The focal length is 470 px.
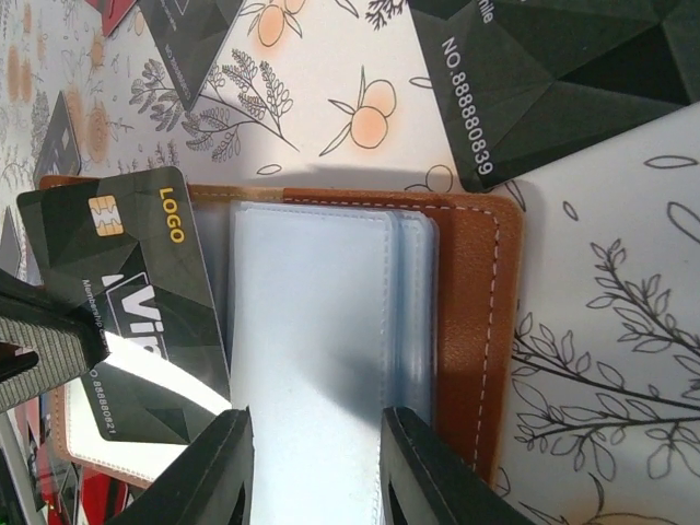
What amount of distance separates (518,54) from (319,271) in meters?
0.057

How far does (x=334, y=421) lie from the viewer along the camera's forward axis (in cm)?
10.6

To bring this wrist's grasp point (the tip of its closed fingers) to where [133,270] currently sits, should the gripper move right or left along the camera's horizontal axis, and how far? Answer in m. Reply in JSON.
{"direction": "left", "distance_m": 0.058}

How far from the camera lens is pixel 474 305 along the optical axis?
0.088 m

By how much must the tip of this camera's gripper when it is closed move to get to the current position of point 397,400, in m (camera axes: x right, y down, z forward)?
(0.015, -0.006, 0.002)

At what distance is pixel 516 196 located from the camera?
84 mm

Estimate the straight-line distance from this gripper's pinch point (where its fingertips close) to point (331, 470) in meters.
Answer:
0.019

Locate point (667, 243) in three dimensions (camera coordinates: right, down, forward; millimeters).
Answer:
(45, -3, 70)

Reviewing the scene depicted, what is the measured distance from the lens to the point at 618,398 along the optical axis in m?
0.076

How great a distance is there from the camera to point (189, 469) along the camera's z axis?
65 millimetres

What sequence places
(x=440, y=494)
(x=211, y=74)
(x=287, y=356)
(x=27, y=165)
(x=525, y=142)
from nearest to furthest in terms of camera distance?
(x=440, y=494)
(x=525, y=142)
(x=287, y=356)
(x=211, y=74)
(x=27, y=165)

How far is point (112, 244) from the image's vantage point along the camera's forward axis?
131 mm

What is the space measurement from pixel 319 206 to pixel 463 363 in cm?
4.6

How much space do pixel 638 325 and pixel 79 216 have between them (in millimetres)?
136

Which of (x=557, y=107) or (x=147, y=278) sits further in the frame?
(x=147, y=278)

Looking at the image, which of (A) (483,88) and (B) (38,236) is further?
(B) (38,236)

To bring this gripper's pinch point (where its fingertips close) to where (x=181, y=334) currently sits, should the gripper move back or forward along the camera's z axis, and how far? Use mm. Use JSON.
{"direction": "forward", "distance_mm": 40}

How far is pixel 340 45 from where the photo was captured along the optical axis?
110 mm

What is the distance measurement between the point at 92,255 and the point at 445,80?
10.8 cm

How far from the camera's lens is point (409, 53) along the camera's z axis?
0.319 ft

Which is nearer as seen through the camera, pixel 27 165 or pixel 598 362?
pixel 598 362

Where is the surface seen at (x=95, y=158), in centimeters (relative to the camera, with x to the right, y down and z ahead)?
(-12.6, -5.2, 22.3)

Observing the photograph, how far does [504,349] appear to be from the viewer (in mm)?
86

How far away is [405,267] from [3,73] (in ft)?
1.359

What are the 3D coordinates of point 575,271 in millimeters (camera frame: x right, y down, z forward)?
(36, 2, 79)

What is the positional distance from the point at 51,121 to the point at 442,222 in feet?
0.908

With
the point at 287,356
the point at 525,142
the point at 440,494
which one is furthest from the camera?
the point at 287,356
